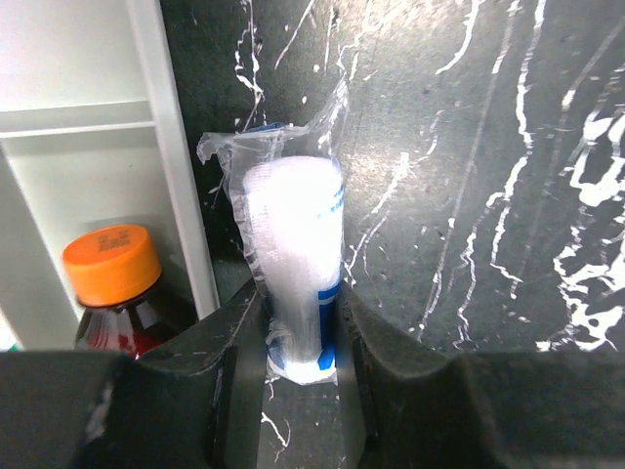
Determine whether the spot at (575, 396) is positioned at a distance of less than 10 mm from the camera.
1) Yes
2) No
2
What depth would a depth sensor at the camera report for the spot at (107, 201)?
1) 147 mm
2) 73 mm
1
Find the distance between the spot at (61, 29) and the camera.
1) 194 mm
2) 318 mm
3) 118 mm
4) 521 mm
3
Give the 3D distance separating the spot at (564, 143) and the spot at (355, 90).
1) 41 mm
2) 19 mm
3) 90 mm
3
